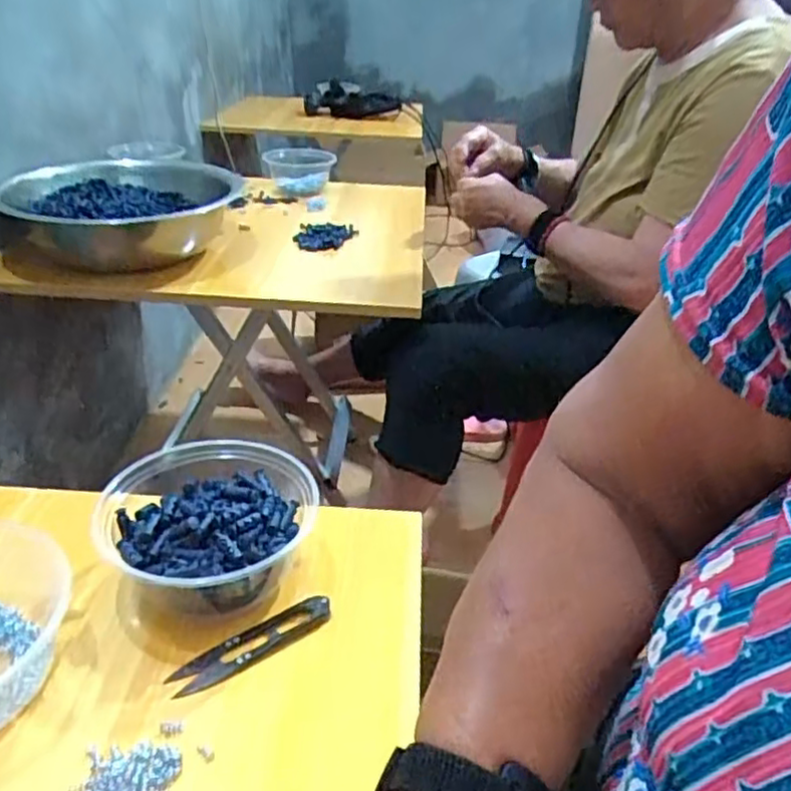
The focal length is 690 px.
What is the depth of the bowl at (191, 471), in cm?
44.8
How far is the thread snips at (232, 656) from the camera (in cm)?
41.7
